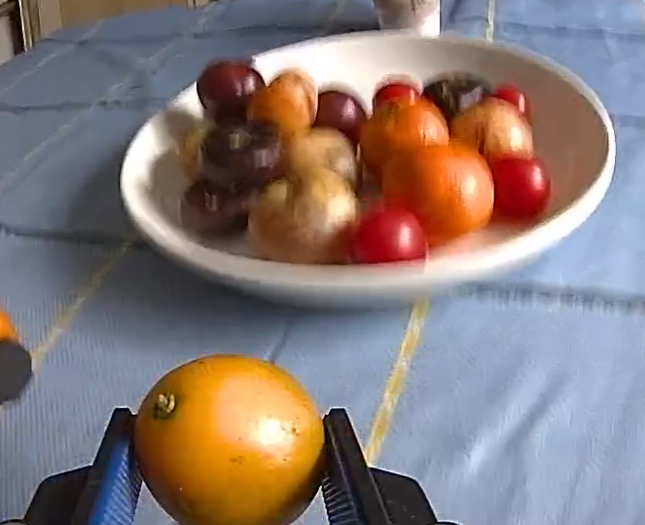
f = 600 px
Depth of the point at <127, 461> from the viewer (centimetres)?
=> Around 10.1 cm.
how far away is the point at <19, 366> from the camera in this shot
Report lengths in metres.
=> Roughly 0.143 m from the viewpoint.
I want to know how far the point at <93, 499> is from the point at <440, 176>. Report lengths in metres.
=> 0.190 m or so.
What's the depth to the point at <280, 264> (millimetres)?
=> 238 mm.
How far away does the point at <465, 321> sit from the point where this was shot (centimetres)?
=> Looks like 23.8 cm.
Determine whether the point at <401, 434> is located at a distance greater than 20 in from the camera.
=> No.
